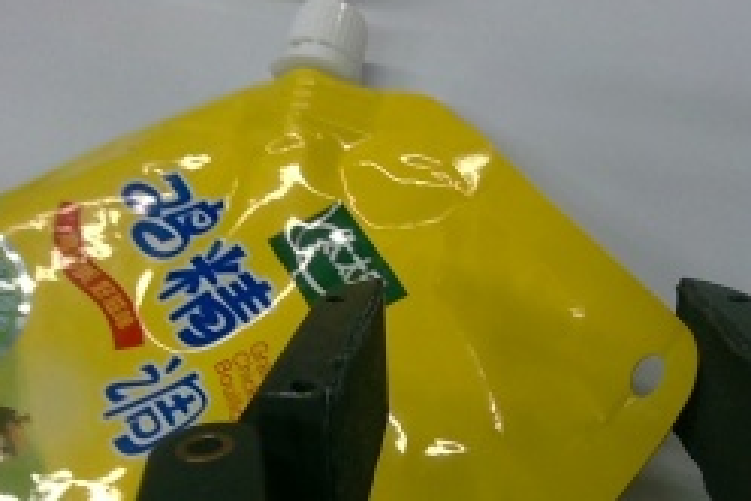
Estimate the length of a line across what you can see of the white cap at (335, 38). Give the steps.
Physical size ≈ 1.9 cm
Edges: (287, 34), (365, 41)
Apparent size = √((365 − 287)² + (41 − 34)²) = 78 px
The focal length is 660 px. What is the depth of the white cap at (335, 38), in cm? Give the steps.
Depth = focal length × physical size ÷ apparent size = 660 × 1.9 ÷ 78 = 16.1 cm
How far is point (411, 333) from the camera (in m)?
0.130
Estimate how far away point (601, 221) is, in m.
0.149
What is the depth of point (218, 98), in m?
0.186
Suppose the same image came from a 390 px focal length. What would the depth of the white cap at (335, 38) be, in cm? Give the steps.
Depth = focal length × physical size ÷ apparent size = 390 × 1.9 ÷ 78 = 9.5 cm
